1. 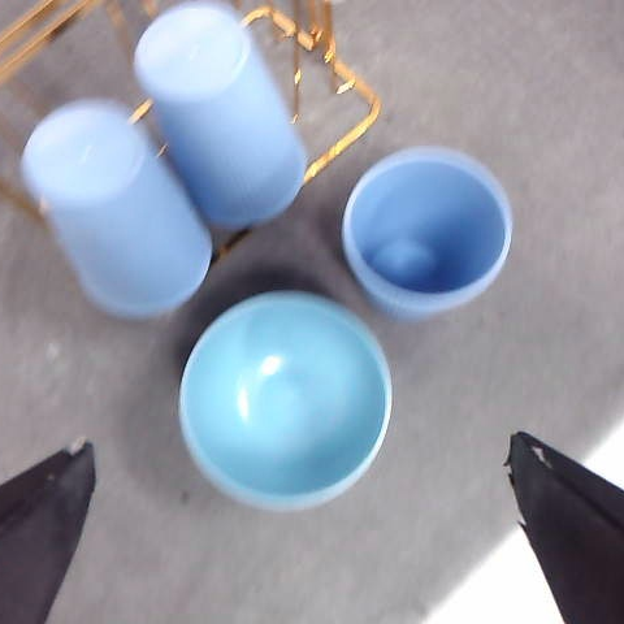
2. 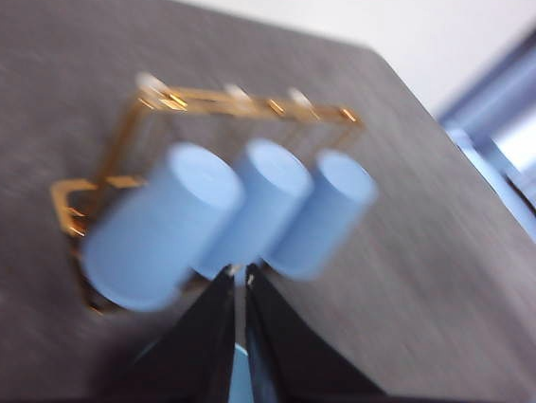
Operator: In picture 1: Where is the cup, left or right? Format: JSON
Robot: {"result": "right"}
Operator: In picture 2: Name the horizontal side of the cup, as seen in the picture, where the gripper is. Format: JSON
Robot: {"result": "right"}
